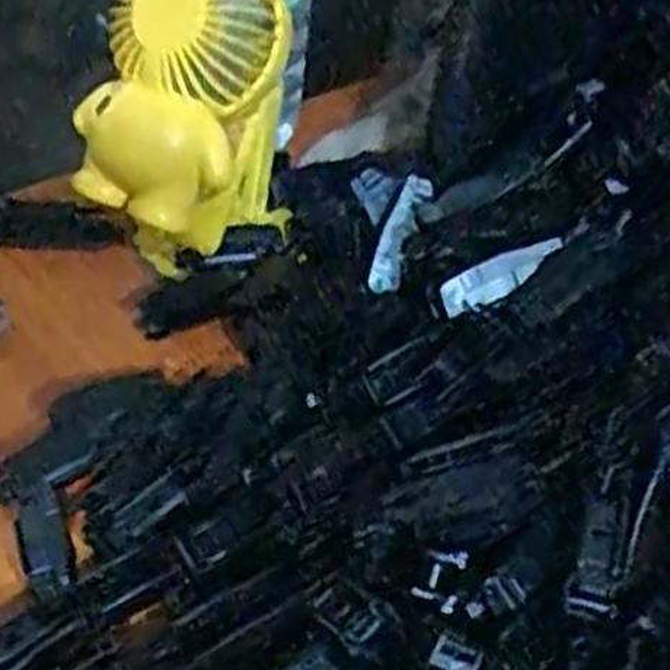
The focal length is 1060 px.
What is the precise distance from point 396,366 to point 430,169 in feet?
0.303

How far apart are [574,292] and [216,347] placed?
150mm

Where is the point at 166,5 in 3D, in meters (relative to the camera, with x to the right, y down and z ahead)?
(-0.061, -0.119, 0.391)

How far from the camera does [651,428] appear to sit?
13.81 inches

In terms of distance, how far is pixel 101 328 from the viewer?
462mm

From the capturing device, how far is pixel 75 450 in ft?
1.271

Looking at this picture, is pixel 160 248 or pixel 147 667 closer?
pixel 147 667

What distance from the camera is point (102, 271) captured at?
486mm

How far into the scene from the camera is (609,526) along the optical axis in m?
0.333

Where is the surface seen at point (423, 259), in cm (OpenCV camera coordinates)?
(3.4, -2.9, 42.0)

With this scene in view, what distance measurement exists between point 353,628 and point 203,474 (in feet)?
0.280

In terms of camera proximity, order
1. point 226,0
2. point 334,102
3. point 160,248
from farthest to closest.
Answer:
point 334,102, point 160,248, point 226,0

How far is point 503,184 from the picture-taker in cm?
42.1

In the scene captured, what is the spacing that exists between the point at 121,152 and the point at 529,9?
0.539ft

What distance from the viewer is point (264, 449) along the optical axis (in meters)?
0.378

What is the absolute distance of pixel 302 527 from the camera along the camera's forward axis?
0.344 m

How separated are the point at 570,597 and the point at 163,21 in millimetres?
246

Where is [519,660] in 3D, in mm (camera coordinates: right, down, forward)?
(53, 94, 307)

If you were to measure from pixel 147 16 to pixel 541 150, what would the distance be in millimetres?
158

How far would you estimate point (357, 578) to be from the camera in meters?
0.328

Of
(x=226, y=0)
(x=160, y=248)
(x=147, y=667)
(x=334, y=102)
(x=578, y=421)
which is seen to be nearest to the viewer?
(x=147, y=667)

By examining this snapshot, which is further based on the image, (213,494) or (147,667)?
(213,494)

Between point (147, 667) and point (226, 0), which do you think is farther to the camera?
point (226, 0)
